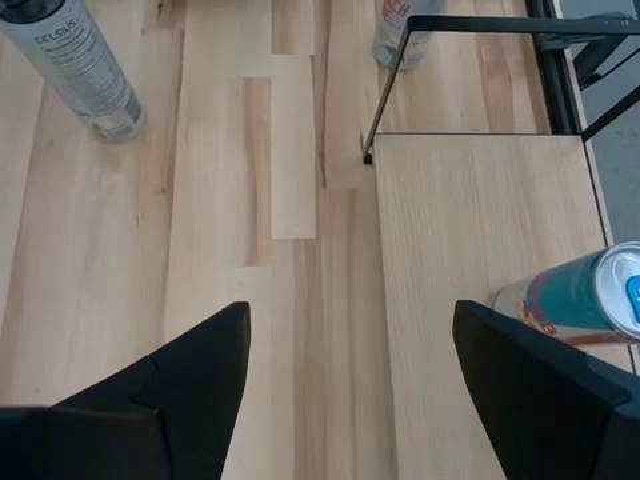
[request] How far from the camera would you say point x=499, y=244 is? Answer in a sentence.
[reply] Seen from the camera, point x=499, y=244 lies at a depth of 37.1 centimetres.
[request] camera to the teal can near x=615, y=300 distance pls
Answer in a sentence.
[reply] The estimated depth of the teal can near x=615, y=300 from the camera is 22.3 centimetres.
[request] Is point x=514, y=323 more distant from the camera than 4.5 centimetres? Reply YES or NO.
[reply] YES
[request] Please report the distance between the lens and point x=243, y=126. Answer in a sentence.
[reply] In camera coordinates, point x=243, y=126 has a depth of 43.7 centimetres.
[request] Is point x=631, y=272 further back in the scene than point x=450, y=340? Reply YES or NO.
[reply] NO
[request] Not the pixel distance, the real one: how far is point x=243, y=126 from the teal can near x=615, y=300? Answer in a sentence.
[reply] In the real scene, point x=243, y=126 and the teal can near x=615, y=300 are separated by 34.6 centimetres, point to point.
